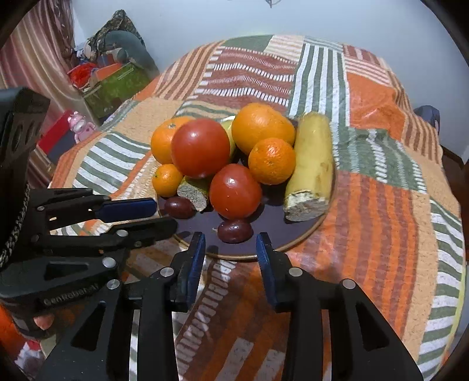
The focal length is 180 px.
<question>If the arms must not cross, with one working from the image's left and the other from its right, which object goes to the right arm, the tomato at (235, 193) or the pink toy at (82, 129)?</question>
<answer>The tomato.</answer>
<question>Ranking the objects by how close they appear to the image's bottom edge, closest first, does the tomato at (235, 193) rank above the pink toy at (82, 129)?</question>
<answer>Yes.</answer>
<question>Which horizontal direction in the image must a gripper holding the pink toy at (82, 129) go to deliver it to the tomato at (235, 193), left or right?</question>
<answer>Right.</answer>
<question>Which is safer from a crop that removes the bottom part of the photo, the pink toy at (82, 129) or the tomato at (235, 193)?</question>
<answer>The pink toy.</answer>
